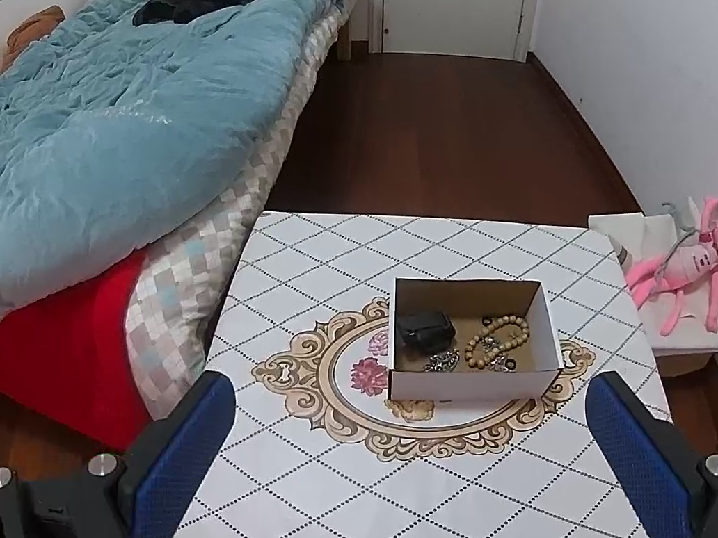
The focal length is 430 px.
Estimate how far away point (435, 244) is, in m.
0.615
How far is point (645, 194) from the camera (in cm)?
125.4
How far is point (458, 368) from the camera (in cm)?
47.5
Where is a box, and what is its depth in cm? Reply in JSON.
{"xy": [464, 299], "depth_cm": 50.0}
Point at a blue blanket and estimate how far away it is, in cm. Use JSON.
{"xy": [112, 130], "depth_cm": 49.2}
